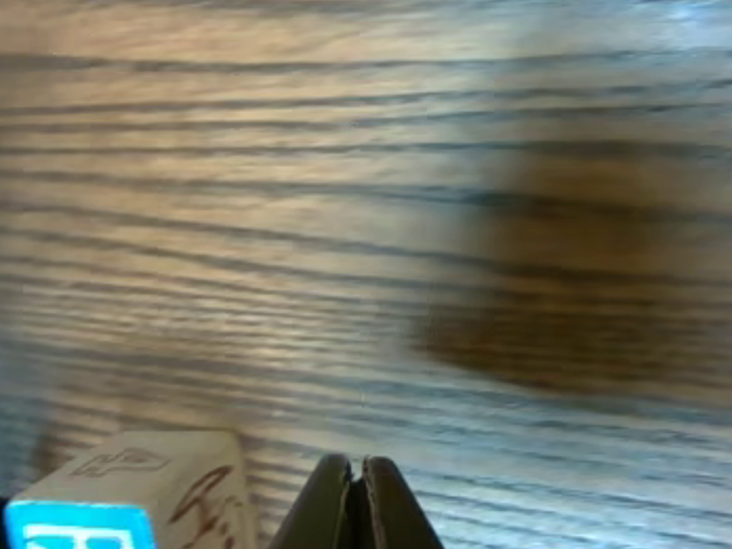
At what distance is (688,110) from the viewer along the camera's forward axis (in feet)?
0.330

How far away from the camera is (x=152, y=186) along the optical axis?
0.131 metres

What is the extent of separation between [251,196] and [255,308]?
0.021 meters

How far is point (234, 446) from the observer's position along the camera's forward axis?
13.5 centimetres

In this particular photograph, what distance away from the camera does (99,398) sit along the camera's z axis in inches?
5.70

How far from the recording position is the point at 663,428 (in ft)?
0.361

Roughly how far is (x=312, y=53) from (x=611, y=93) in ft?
0.163

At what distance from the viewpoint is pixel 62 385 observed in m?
0.147

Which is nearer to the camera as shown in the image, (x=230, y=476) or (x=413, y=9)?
(x=413, y=9)

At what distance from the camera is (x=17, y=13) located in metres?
0.134

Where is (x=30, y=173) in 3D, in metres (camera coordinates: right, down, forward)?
(-0.070, -0.021, 0.140)

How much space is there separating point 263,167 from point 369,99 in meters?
0.023

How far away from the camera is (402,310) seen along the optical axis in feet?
0.393

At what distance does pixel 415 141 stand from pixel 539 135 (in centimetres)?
2.0

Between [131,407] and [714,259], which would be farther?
[131,407]

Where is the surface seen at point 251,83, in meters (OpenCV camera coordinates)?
(-0.021, -0.034, 0.121)

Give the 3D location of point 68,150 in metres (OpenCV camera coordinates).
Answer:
(-0.060, -0.025, 0.136)

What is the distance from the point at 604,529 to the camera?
116mm

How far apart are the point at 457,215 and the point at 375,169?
1.6 cm

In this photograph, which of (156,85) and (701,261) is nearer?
(701,261)

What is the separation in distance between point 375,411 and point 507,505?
0.028 meters
